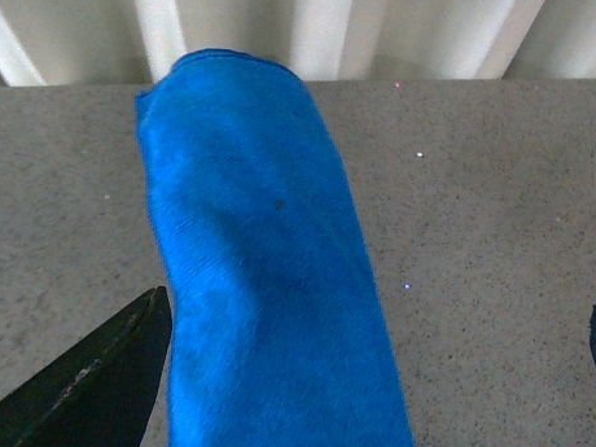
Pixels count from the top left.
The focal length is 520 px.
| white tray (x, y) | no white tray in view |
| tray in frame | 0 |
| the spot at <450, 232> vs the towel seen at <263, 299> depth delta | 20.3 cm |
